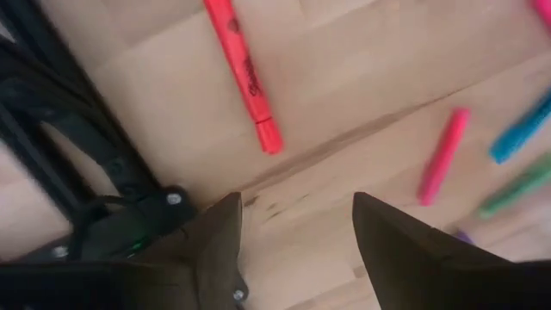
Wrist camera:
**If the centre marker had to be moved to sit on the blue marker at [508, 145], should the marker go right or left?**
right

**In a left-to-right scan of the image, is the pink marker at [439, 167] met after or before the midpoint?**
after

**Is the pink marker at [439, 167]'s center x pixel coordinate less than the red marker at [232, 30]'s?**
no

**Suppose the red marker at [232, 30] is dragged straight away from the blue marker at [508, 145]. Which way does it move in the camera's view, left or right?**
left

